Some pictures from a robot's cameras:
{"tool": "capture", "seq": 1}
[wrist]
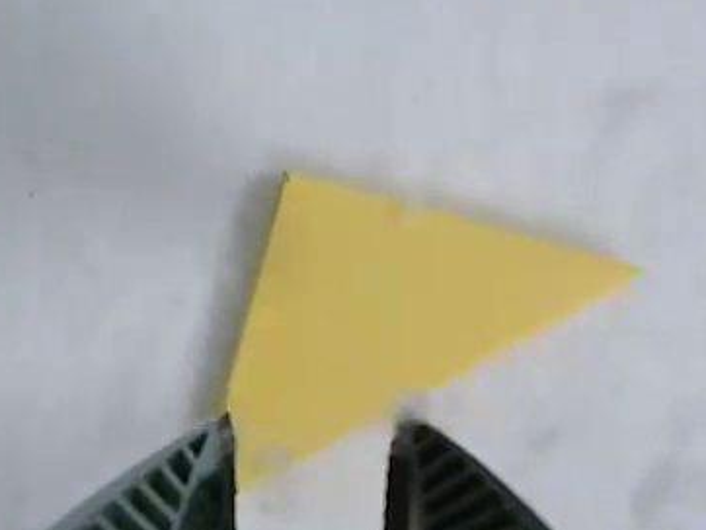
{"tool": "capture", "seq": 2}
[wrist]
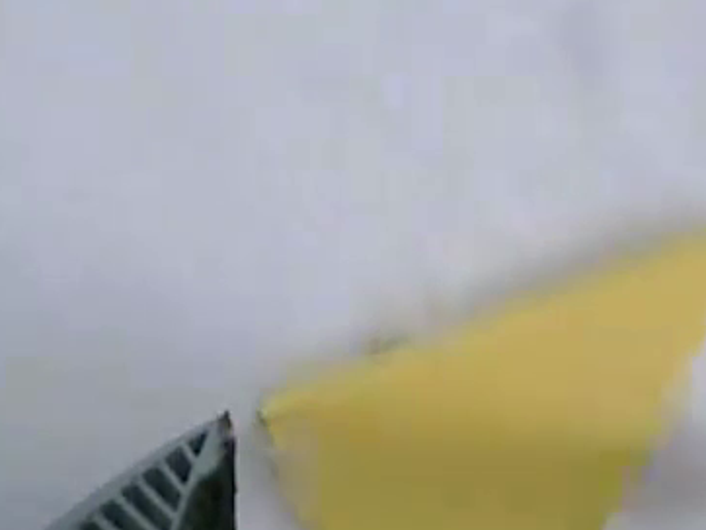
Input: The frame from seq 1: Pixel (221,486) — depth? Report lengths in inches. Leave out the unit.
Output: 4.6
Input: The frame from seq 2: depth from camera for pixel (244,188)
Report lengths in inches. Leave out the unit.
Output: 4.9
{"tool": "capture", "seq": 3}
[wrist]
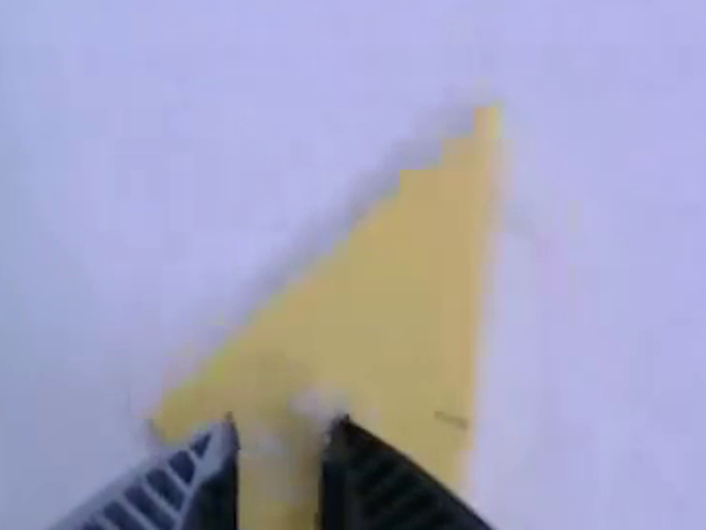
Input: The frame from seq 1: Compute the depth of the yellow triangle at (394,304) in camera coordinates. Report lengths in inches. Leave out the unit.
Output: 6.9
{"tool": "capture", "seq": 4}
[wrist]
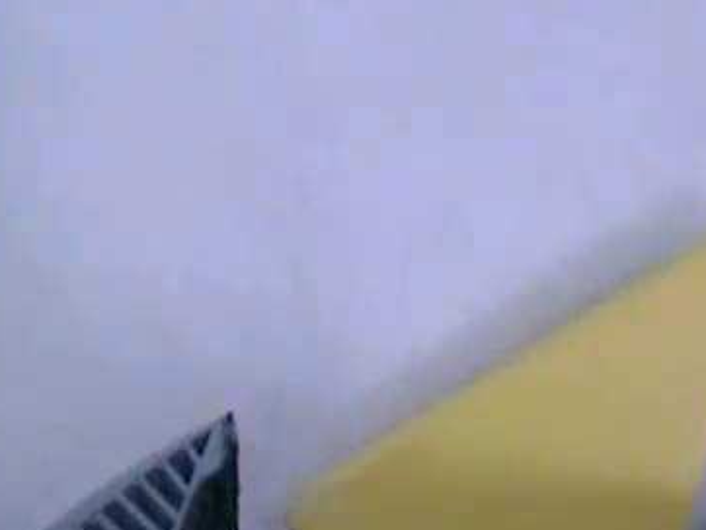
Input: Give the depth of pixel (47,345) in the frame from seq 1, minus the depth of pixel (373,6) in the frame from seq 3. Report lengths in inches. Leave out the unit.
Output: 2.0
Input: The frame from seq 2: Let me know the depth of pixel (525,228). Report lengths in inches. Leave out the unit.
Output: 4.8
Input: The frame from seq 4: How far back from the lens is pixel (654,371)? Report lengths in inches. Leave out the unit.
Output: 4.7
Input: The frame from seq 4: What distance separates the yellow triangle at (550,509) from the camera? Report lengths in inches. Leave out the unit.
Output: 4.7
